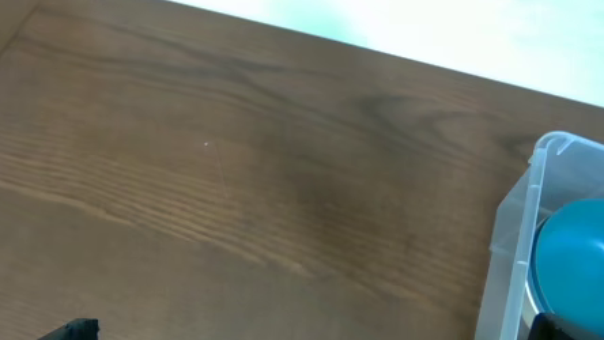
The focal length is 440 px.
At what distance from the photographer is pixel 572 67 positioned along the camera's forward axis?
59.5 cm

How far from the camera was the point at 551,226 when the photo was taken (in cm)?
45.3

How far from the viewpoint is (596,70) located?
0.586 m

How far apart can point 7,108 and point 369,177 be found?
489 mm

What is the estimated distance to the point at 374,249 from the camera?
525mm

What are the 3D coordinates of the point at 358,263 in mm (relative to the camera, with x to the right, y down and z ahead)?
(66, 110, 517)

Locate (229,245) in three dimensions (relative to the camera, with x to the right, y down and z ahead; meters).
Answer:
(-0.086, 0.089, 0.519)

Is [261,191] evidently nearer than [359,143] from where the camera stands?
Yes

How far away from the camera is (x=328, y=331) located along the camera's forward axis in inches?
18.89

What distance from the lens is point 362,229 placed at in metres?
0.536

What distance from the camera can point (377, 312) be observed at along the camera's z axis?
0.491 meters

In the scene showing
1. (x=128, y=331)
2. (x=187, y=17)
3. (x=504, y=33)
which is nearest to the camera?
(x=128, y=331)

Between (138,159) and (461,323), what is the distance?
0.437 meters

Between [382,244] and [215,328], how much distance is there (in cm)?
21.5

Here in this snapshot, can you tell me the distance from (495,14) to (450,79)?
0.372 ft

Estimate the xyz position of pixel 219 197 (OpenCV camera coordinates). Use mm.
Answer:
(-101, 35, 545)

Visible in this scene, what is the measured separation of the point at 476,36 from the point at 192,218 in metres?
0.441

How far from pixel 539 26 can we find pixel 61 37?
0.657 metres

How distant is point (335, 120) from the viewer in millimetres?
605

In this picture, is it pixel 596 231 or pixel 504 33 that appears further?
pixel 504 33

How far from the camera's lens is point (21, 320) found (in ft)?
1.541

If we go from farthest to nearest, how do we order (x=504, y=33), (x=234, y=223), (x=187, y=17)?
(x=187, y=17), (x=504, y=33), (x=234, y=223)

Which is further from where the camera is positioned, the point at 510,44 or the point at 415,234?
the point at 510,44
